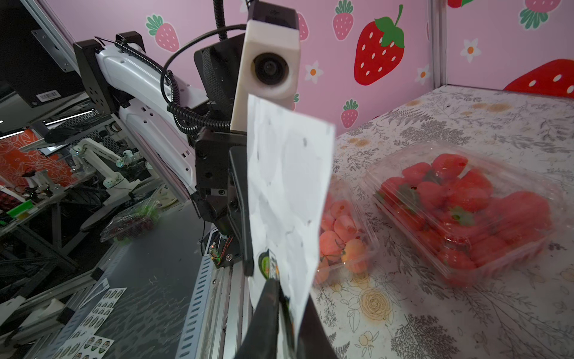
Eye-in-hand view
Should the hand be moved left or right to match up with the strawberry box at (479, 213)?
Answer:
right
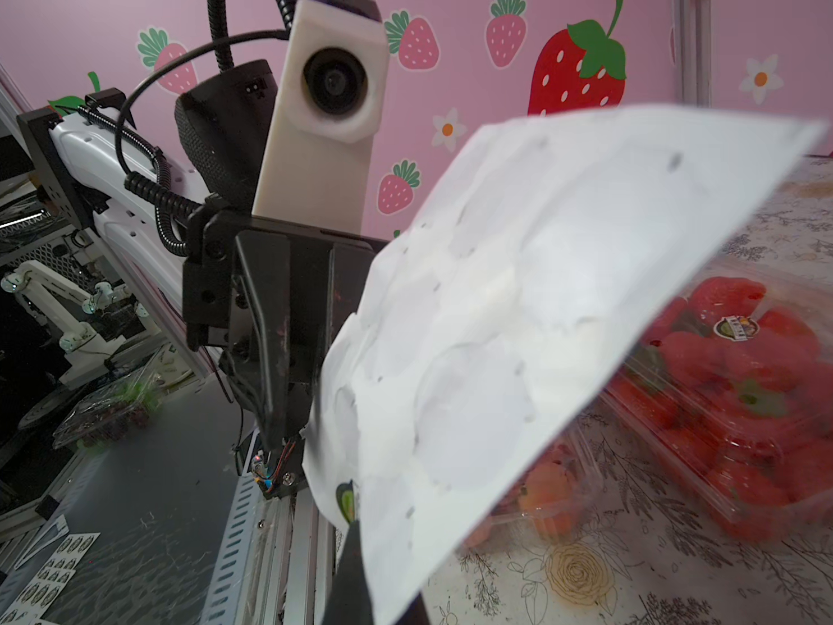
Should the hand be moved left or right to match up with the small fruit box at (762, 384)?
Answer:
right
